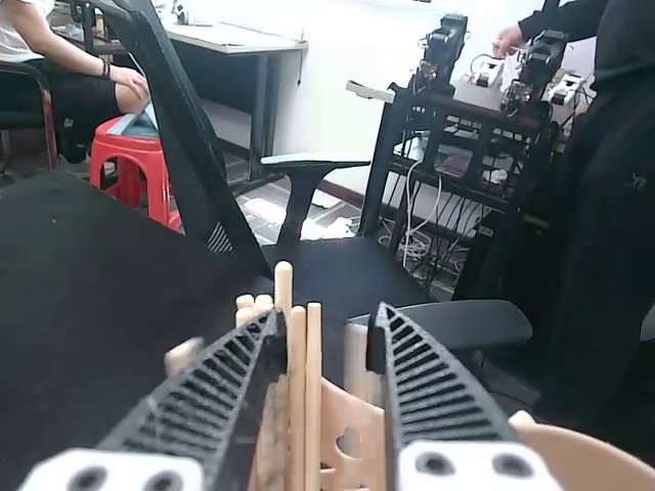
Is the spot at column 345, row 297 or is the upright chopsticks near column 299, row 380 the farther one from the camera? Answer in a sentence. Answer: I think the spot at column 345, row 297.
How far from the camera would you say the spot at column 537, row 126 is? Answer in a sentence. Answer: I'd say 874 mm.
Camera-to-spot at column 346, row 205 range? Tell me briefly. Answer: Somewhere near 1802 mm.
